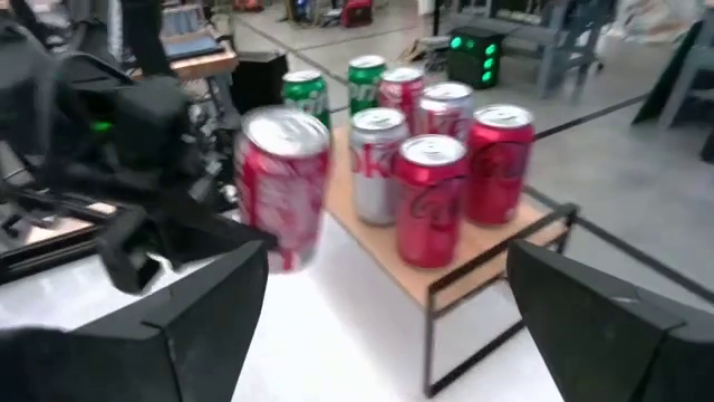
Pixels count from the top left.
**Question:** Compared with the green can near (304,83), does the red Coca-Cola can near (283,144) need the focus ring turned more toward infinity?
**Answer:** no

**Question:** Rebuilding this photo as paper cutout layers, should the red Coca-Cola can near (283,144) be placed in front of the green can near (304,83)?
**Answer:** yes

